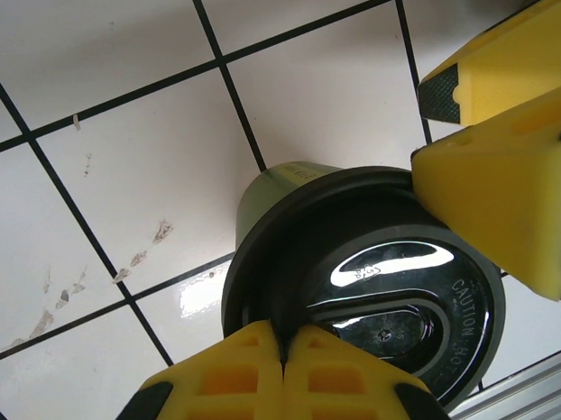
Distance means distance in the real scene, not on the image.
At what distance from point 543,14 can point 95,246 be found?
0.716 feet

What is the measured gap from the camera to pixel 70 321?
201mm

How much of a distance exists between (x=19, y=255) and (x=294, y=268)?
0.172m

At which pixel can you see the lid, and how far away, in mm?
[389,283], 94 mm

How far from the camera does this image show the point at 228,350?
7.7 cm

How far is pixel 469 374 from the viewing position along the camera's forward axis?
111 millimetres

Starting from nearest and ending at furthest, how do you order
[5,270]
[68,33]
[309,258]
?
1. [309,258]
2. [68,33]
3. [5,270]

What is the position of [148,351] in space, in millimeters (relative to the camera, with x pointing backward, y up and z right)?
(-216, -87, -81)

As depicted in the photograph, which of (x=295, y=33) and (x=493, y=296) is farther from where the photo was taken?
(x=295, y=33)

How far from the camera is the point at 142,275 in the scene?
20.2 centimetres

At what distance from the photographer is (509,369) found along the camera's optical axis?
29.0cm

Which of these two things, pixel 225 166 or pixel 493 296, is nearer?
pixel 493 296

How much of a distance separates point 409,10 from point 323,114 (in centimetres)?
7.2

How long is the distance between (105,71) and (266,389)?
0.166 m

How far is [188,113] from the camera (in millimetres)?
182

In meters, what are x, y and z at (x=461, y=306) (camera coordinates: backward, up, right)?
(-0.103, -0.028, 0.052)

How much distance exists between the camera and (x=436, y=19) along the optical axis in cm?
19.5

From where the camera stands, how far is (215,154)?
0.191m
